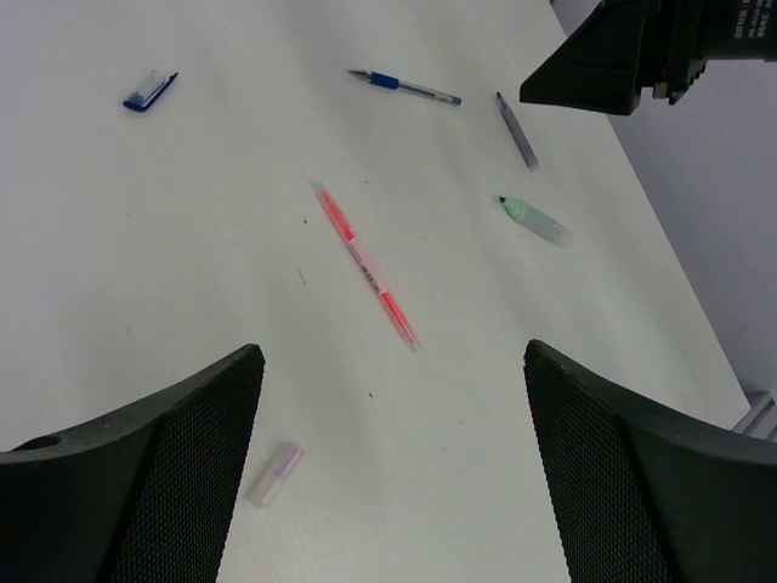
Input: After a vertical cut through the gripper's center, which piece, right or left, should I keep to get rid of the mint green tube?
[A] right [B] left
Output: B
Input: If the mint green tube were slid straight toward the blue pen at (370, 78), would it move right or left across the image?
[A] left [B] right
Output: A
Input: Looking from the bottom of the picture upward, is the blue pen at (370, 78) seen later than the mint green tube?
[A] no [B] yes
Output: B
